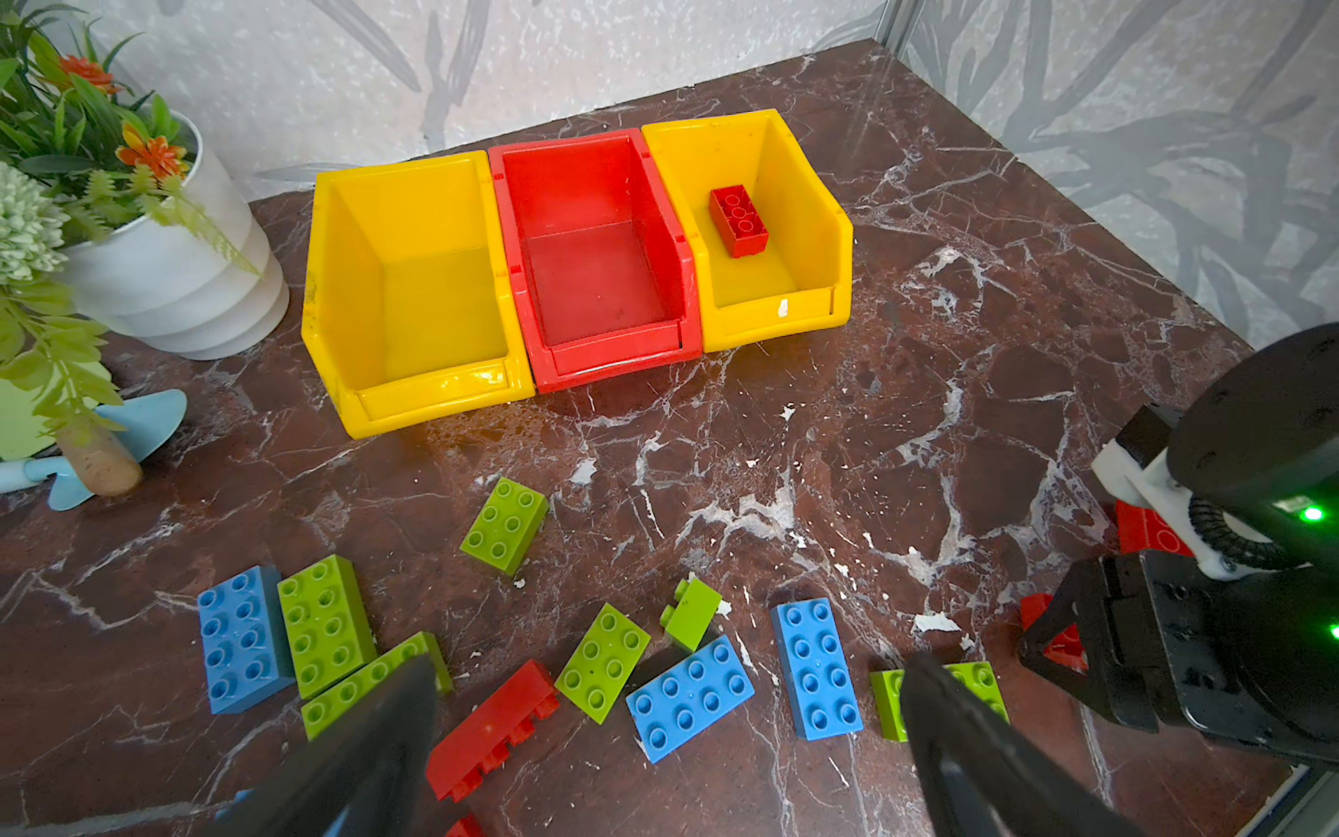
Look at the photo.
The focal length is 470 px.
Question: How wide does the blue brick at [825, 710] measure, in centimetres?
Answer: The width of the blue brick at [825, 710] is 3.6 cm.

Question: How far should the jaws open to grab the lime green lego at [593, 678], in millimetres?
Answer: To grasp the lime green lego at [593, 678], the gripper must open about 31 mm.

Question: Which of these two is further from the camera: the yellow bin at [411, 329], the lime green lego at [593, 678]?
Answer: Seen from the camera, of the yellow bin at [411, 329] and the lime green lego at [593, 678] the further one is the yellow bin.

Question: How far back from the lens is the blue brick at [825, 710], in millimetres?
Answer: From the viewpoint of this photo, the blue brick at [825, 710] is 252 mm away.

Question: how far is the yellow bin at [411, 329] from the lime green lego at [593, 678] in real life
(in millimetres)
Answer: The distance separating the lime green lego at [593, 678] and the yellow bin at [411, 329] is roughly 281 mm.

